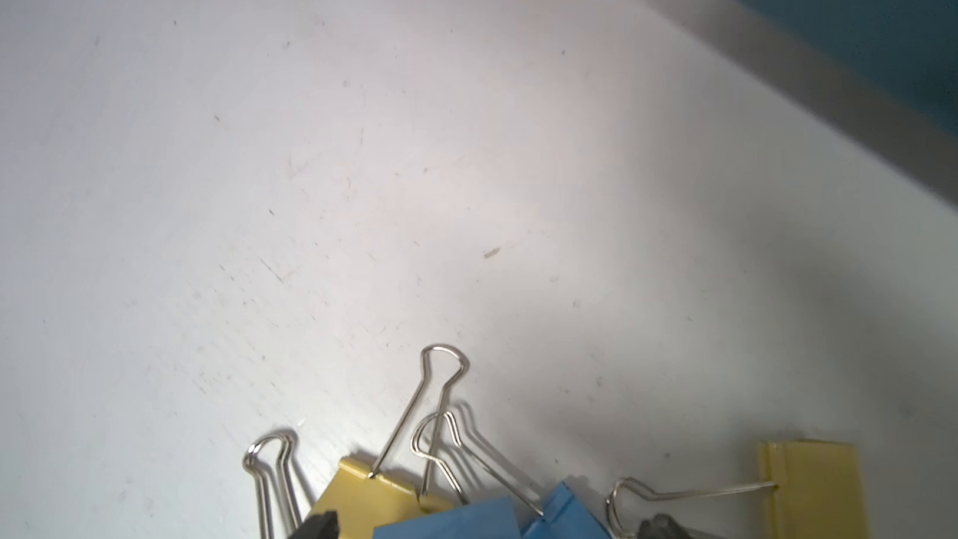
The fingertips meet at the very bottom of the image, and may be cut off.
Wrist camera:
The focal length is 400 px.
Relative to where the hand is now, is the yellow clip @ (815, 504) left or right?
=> The yellow clip @ (815, 504) lies to the gripper's right.
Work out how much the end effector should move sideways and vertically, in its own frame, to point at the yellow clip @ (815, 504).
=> The alignment correction needed for the yellow clip @ (815, 504) in gripper coordinates is 111 mm right and 28 mm down.
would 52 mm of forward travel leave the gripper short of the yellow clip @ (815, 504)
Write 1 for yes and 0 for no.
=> 0
